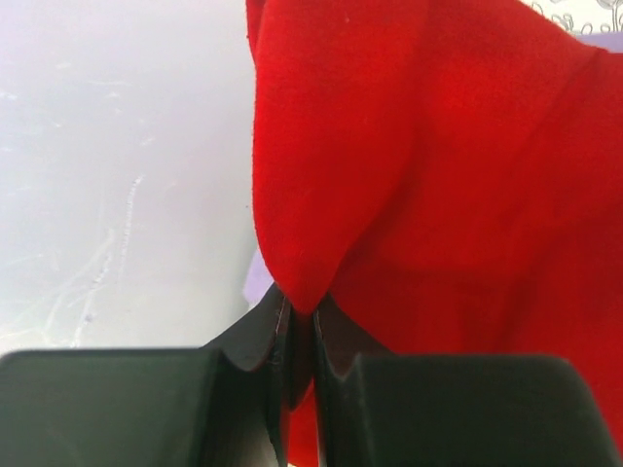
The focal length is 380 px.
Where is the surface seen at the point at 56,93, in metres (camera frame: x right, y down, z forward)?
(-0.155, -0.090, 0.237)

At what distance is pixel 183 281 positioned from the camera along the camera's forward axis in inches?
13.19

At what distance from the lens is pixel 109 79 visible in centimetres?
25.3

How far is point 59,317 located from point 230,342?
0.845ft

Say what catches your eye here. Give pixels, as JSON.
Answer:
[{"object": "red cloth", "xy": [420, 164]}]

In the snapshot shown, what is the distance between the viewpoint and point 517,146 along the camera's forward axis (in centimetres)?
16.1

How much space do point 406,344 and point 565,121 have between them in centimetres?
11.3

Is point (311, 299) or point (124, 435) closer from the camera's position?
point (124, 435)

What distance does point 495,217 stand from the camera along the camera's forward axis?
0.165m

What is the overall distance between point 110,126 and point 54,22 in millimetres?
65

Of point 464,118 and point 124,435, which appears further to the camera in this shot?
point 464,118

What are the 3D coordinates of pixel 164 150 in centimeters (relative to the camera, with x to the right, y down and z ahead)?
(-10.6, -6.6, 29.1)

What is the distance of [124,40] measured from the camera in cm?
25.2

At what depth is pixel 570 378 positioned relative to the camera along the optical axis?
31mm

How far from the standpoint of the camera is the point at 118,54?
25.2cm

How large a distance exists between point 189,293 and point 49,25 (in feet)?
0.713

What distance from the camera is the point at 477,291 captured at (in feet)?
0.541

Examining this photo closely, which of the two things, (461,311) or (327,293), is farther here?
(461,311)
